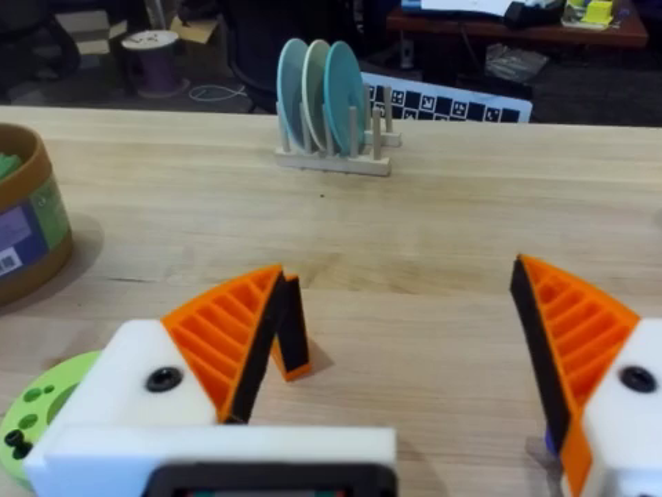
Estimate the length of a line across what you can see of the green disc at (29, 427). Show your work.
Actual size ≈ 7.0 cm
Edge pixels: (7, 471), (63, 361)
Apparent size = √((63 − 7)² + (471 − 361)²) = 123 px
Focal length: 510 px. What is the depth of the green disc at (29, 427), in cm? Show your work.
Depth = focal length × actual size / apparent size = 510 × 7.0 / 123 = 29.0 cm
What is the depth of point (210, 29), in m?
2.97
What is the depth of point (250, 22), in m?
1.55
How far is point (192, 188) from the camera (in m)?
0.52
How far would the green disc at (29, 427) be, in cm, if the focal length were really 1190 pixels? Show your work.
Depth = focal length × actual size / apparent size = 1190 × 7.0 / 123 = 67.7 cm
